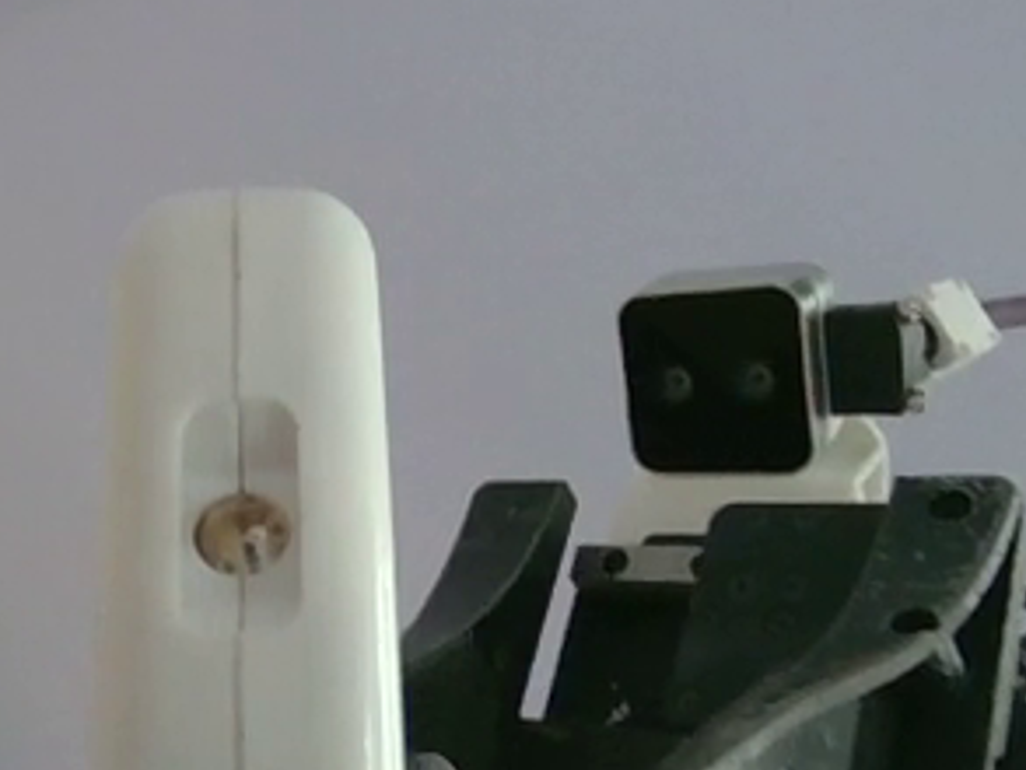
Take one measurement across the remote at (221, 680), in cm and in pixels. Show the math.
Actual size ≈ 1.7 cm
Edges: (99, 680), (400, 680)
Apparent size = 400 - 99 = 301 px
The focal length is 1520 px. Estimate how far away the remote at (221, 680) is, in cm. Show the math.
Depth = focal length · actual size / apparent size = 1520 · 1.7 / 301 = 8.6 cm
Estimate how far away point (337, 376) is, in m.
0.088
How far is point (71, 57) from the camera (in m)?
0.867
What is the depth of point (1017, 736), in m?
0.326
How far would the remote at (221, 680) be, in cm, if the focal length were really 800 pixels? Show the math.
Depth = focal length · actual size / apparent size = 800 · 1.7 / 301 = 4.5 cm
